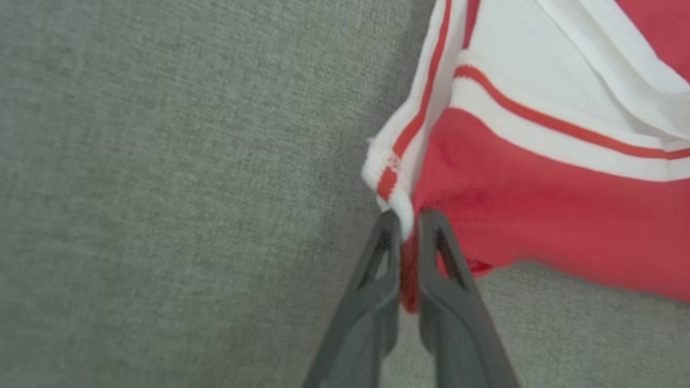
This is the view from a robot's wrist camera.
Q: From where this photo was taken, how far away is pixel <563, 26> in cm? A rough figure will do.
A: 15 cm
Q: is pixel <84, 371> nearer to camera compared to pixel <559, 347>
Yes or no?
A: yes
Q: Give me the direct distance from pixel <479, 368> to pixel <33, 82>. Report lengths in cm. A rough figure will do.
A: 10 cm
Q: How far does pixel <33, 82> lie from the point of view of this shot in cm? A rough figure will do.
A: 10 cm
Q: Report the depth value at pixel <310, 9>. Report lengths in cm. A rough figure will do.
A: 12 cm
Q: How much distance separates the camera from pixel <479, 368> in cm? A rough figure will do.
A: 6 cm
Q: I need the actual distance from pixel <310, 9> to pixel <84, 371>, not the on-screen one. Report lengths in cm. A rough figure will do.
A: 10 cm
Q: How distant is pixel <481, 63> from pixel <559, 347> in cm? A rough figure will do.
A: 10 cm
